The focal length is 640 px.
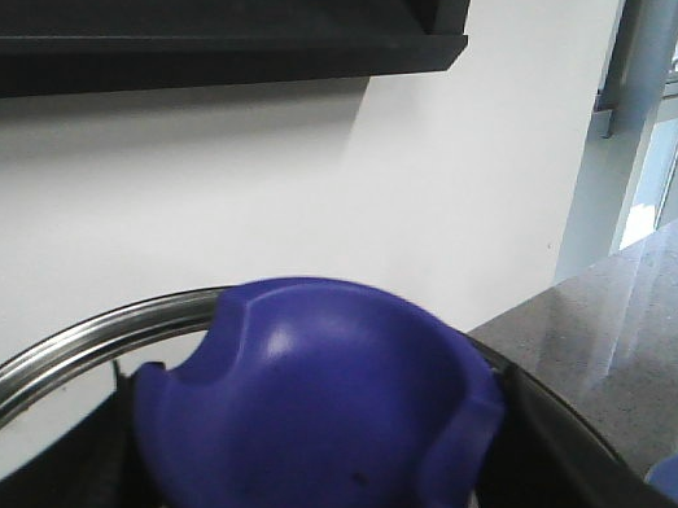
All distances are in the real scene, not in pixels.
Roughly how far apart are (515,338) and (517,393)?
61.7cm

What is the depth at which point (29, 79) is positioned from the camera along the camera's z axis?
0.233 meters

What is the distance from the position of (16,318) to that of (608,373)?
54.9 centimetres

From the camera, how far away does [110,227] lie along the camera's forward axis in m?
0.347

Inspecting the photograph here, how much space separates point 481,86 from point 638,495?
1.684ft

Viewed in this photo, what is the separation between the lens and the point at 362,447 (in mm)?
109

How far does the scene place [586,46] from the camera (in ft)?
2.168

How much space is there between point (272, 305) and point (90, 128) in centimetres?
24.1

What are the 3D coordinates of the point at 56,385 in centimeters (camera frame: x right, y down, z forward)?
(-7.1, 3.3, 16.1)

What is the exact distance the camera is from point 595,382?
0.636 metres

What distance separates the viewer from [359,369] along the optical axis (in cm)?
11.9

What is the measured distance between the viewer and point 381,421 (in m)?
0.113

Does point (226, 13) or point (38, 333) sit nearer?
point (226, 13)

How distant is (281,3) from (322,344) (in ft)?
0.766

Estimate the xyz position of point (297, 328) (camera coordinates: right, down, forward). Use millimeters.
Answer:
(-8, 14, 121)

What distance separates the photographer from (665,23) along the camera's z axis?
4.766ft

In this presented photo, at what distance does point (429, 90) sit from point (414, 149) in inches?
1.91

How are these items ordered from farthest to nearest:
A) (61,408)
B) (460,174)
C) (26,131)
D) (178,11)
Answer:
(460,174)
(61,408)
(26,131)
(178,11)

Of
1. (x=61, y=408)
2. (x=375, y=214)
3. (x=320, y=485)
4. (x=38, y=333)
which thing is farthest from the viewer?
(x=375, y=214)

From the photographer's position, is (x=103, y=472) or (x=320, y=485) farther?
(x=320, y=485)

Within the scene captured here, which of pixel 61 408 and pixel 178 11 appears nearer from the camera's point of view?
pixel 178 11

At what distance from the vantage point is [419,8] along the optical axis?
1.210ft

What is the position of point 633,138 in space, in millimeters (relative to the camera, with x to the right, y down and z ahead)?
(715, -283, 1569)
